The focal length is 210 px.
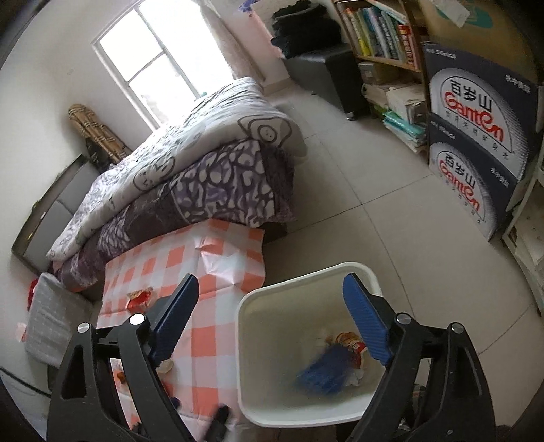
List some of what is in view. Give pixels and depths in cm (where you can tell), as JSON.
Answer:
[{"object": "blue carton", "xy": [323, 372], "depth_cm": 34.1}, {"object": "bookshelf", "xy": [377, 30]}, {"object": "purple patterned quilt", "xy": [218, 184], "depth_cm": 50.2}, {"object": "red-and-yellow wrapper", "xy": [350, 343], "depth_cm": 36.2}, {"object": "bin", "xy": [292, 289], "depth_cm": 31.3}]

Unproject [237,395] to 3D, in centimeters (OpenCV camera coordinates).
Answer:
(-4.9, 24.6, 22.0)

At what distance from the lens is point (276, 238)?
72.0 cm

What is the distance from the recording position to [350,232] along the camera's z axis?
2.008ft

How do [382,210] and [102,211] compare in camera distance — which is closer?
[382,210]

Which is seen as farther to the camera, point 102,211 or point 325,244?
point 102,211

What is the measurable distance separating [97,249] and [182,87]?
217.3 centimetres

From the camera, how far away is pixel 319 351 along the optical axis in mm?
394

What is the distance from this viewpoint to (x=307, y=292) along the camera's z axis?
317 millimetres

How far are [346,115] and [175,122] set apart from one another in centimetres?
109.9

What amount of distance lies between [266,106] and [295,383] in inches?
29.92

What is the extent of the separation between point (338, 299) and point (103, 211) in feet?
3.04

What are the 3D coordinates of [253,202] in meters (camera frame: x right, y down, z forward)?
(-0.046, -0.048, 0.498)

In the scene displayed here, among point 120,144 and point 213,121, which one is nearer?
point 213,121

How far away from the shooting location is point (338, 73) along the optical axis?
766 millimetres

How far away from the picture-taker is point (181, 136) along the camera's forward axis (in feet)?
2.04

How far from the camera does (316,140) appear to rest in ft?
3.33

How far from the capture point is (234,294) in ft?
1.12
